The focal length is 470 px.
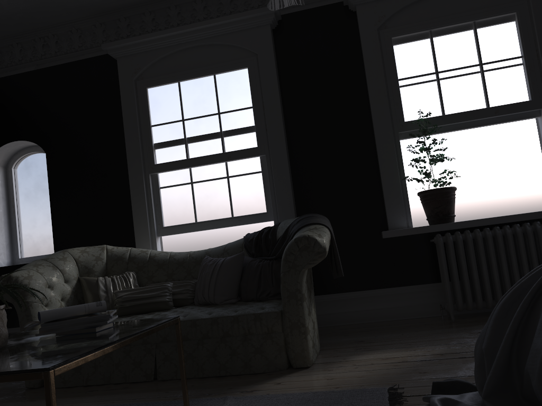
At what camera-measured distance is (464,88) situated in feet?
15.6

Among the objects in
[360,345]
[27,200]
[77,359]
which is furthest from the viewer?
[27,200]

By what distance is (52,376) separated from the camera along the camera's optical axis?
5.01 feet

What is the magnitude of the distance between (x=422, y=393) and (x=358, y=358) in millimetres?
942

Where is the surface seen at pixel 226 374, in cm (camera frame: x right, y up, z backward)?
(-32, -117, -339)

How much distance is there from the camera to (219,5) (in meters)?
5.36

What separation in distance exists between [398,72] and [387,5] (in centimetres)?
71

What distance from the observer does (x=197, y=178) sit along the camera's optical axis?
17.4 feet

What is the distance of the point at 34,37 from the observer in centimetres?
578

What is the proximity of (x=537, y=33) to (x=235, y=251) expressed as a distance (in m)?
3.63

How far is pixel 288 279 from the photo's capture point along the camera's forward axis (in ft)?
11.1

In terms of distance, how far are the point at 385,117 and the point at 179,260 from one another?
255cm

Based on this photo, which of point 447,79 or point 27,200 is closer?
point 447,79

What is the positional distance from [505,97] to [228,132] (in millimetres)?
2858

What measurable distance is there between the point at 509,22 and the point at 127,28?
4.20 m

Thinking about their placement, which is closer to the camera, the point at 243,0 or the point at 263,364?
the point at 263,364

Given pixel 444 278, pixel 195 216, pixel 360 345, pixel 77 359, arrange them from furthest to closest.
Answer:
pixel 195 216 → pixel 444 278 → pixel 360 345 → pixel 77 359

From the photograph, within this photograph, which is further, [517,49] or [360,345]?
[517,49]

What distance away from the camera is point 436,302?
15.5 ft

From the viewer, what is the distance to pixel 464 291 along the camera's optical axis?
4.45 m

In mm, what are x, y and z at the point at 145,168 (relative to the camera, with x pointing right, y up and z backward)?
(-1429, 503, -5356)

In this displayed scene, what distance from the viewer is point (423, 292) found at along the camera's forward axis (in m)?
4.76

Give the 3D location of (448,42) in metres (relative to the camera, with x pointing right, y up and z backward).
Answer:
(1.82, 1.74, -4.80)
